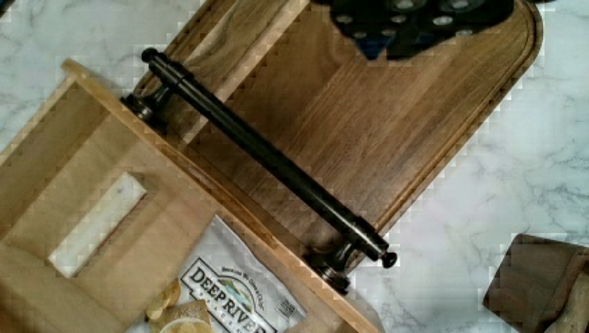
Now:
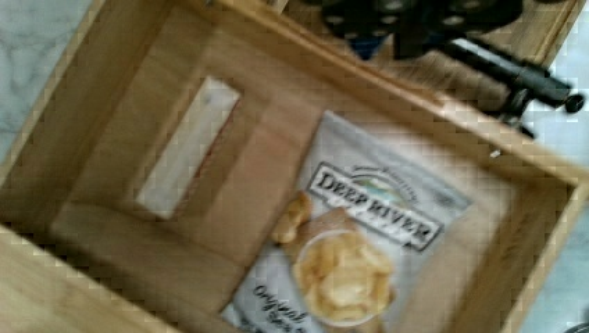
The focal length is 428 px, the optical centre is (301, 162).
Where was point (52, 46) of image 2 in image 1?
[23, 108]
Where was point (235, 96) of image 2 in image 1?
[143, 192]
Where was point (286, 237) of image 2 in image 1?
[154, 315]
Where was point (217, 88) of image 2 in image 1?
[130, 183]
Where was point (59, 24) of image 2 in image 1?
[33, 91]
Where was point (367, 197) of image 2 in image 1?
[225, 296]
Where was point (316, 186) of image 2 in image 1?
[188, 278]
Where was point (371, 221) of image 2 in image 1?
[222, 316]
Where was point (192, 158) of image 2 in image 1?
[97, 234]
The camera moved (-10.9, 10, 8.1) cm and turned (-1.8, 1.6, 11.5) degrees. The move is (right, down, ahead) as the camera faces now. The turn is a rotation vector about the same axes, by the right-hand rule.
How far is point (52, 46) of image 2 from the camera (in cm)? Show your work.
Match in image 1: (23, 108)
Lens distortion: small
Corrected for the turn = (23, 108) rotated by (1.8, -1.6, -11.5) degrees = (-2, 152)
Disparity in y = 152 - 46 = 106 px
Pixels from centre = 152 - 162 = -10 px
Depth = (focal length * move down - pixels from centre * move ahead) / disparity = (428 * 10 - (-10) * 8.1) / 106 = (4280 - (-81)) / 106 = 4361 / 106 = 41.1 cm
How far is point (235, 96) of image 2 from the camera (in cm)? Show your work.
Match in image 1: (143, 192)
Lens distortion: small
Corrected for the turn = (143, 192) rotated by (1.8, -1.6, -11.5) degrees = (138, 211)
Disparity in y = 211 - 96 = 115 px
Pixels from centre = 211 - 162 = 49 px
Depth = (focal length * move down - pixels from centre * move ahead) / disparity = (428 * 10 - 49 * 8.1) / 115 = (4280 - 396.9) / 115 = 3883.1 / 115 = 33.8 cm
